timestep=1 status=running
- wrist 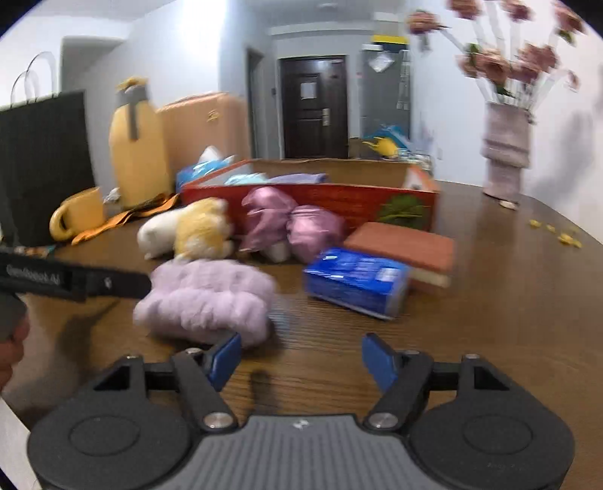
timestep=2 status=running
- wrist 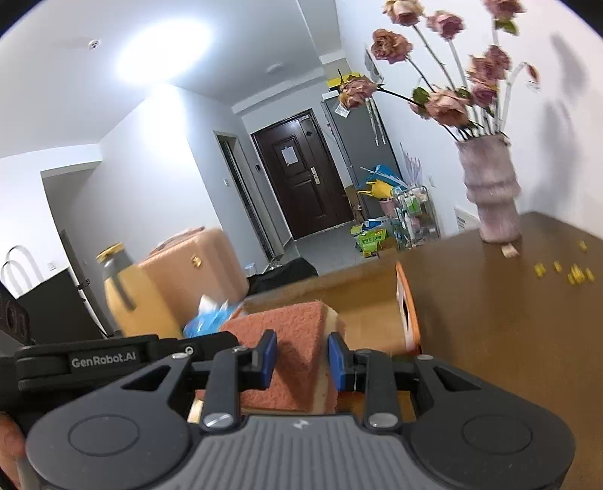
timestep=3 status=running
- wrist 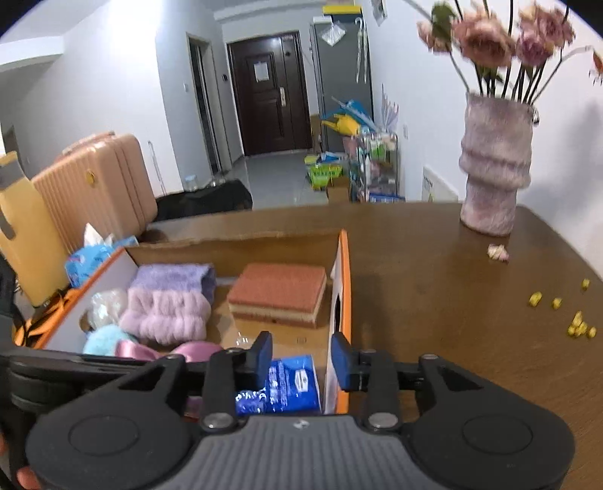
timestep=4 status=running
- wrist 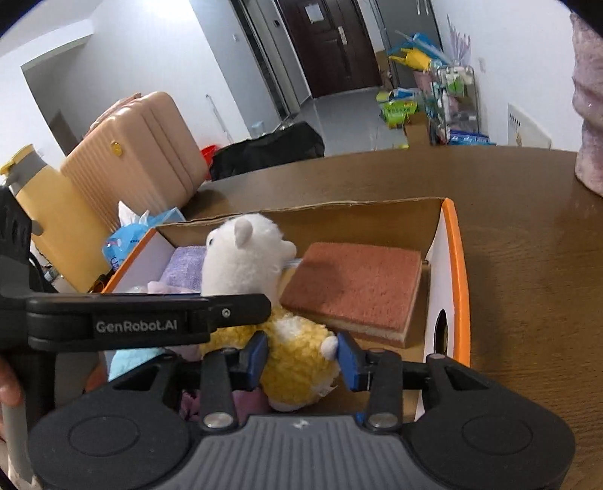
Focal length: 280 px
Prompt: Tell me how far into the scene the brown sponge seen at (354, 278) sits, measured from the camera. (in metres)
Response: around 0.211 m

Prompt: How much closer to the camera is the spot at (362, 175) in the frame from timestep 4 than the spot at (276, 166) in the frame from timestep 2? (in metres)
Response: 4.392 m

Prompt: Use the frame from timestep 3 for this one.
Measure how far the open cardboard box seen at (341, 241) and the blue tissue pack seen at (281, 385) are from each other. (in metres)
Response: around 0.164 m

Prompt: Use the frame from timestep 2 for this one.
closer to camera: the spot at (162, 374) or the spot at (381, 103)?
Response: the spot at (162, 374)

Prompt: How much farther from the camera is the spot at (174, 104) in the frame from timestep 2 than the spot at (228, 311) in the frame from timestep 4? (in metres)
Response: 2.361 m

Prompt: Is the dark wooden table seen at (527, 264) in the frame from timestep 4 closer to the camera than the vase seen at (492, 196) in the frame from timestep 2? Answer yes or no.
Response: yes

